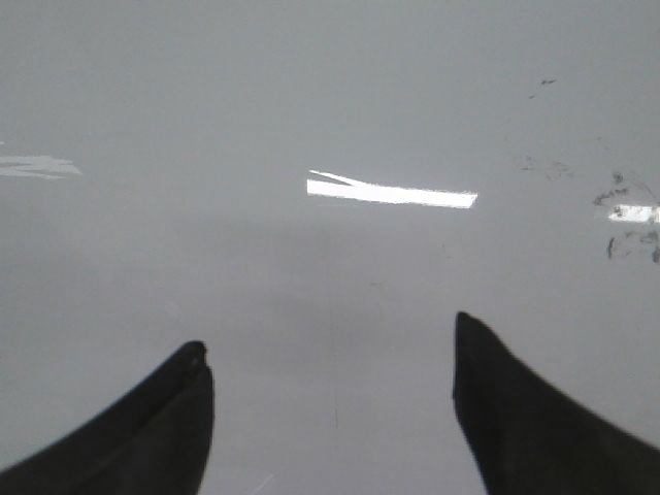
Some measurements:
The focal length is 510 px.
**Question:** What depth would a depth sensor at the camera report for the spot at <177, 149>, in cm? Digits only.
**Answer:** 34.9

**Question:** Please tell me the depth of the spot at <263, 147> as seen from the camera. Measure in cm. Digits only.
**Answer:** 34.7

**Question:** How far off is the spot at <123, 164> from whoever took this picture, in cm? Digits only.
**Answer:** 35.1

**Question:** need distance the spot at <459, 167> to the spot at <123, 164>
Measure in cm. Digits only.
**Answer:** 23.0

